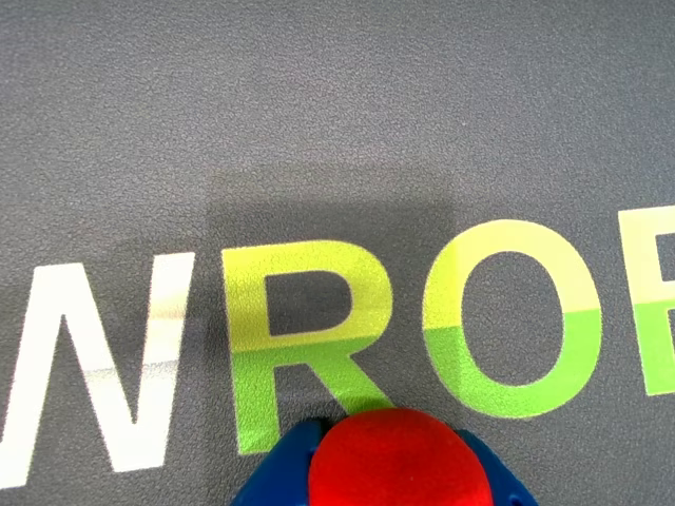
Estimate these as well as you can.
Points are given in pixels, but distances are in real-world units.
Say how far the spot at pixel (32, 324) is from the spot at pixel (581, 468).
That's roughly 17.1 cm.
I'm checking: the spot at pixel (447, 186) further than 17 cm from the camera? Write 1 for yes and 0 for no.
0
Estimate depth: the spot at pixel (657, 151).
Looks like 12.7 cm.
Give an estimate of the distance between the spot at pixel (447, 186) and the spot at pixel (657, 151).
That's roughly 7.7 cm.
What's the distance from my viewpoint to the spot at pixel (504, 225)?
Roughly 12.0 cm.
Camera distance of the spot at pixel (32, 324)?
I'd say 10.8 cm.
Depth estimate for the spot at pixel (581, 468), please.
It's 11.1 cm away.
